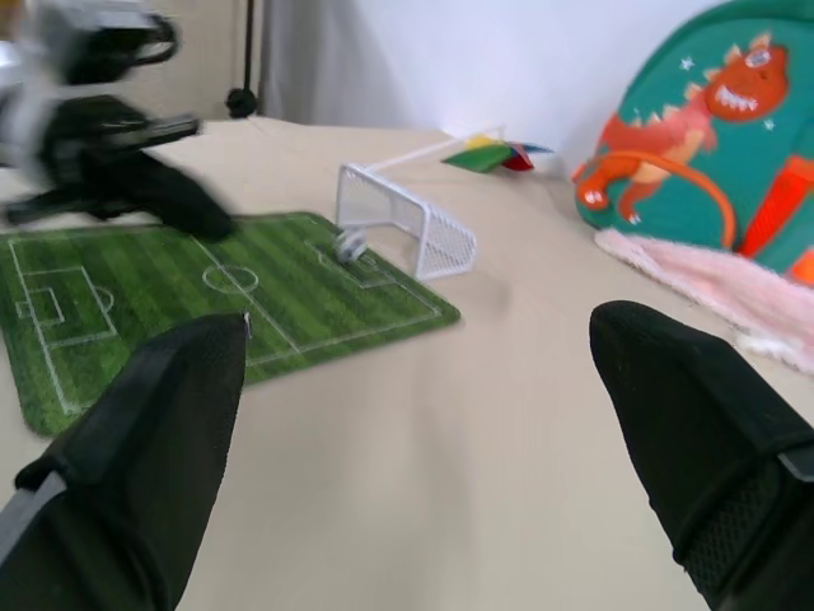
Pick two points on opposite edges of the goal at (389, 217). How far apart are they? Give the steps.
Physical size ≈ 12.9 cm
Edges: (338, 183), (468, 270)
Size in the image = √((468 − 338)² + (270 − 183)²) = 156 px
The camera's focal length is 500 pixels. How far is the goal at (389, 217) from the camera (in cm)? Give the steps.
Depth = focal length × physical size / size in the image = 500 × 12.9 / 156 = 41.3 cm
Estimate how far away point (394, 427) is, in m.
0.22
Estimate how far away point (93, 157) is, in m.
0.24
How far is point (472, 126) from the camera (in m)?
0.87
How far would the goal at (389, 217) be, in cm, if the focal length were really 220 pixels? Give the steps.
Depth = focal length × physical size / size in the image = 220 × 12.9 / 156 = 18.2 cm
